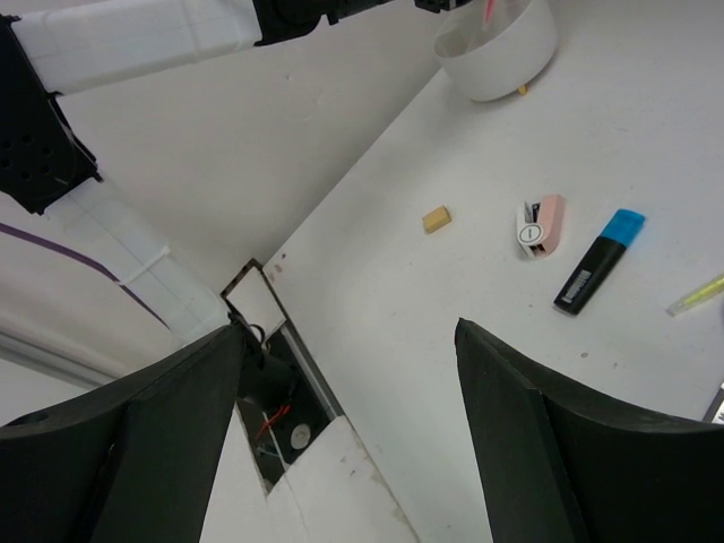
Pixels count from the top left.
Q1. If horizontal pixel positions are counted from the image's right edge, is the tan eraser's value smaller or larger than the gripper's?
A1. Smaller

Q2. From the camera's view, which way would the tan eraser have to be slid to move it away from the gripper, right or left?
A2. Right

